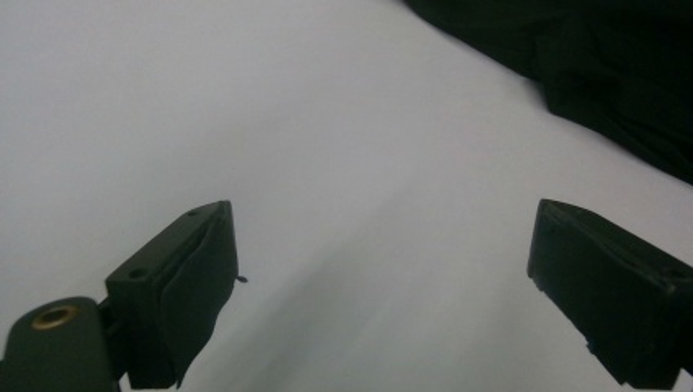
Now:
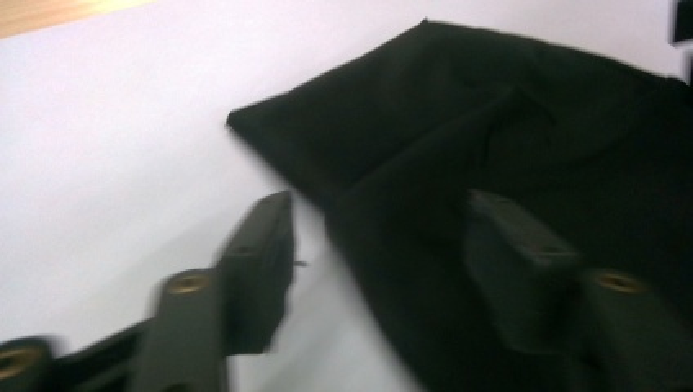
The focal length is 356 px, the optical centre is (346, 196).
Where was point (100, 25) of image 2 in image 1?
out of view
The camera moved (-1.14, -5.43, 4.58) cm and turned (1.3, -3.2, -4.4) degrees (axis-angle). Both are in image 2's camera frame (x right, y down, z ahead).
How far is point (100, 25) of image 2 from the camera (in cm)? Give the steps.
In image 1: out of view, so can't triangulate
Depth by eye ≈ 20.1 cm
